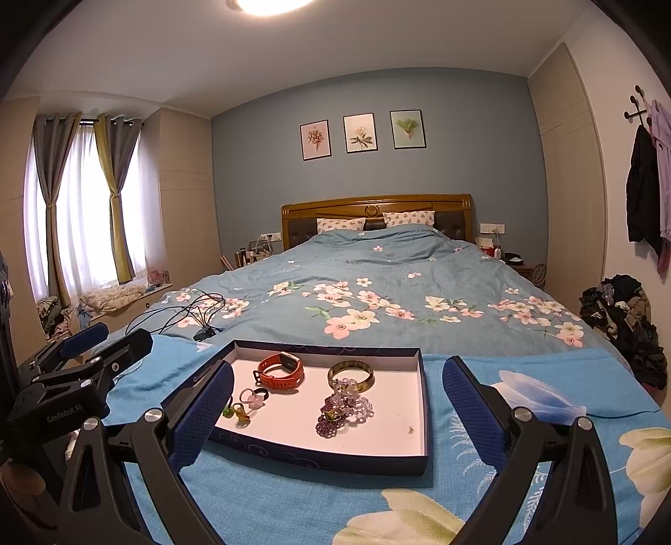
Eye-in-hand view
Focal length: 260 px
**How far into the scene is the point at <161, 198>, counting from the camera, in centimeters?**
197.4 cm

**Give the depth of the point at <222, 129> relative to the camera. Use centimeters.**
242.6 cm

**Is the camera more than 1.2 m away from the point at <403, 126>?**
yes

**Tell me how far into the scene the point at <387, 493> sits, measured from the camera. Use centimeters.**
16.3 cm

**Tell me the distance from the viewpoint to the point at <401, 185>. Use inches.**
84.3 in

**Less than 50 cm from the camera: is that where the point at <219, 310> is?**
no

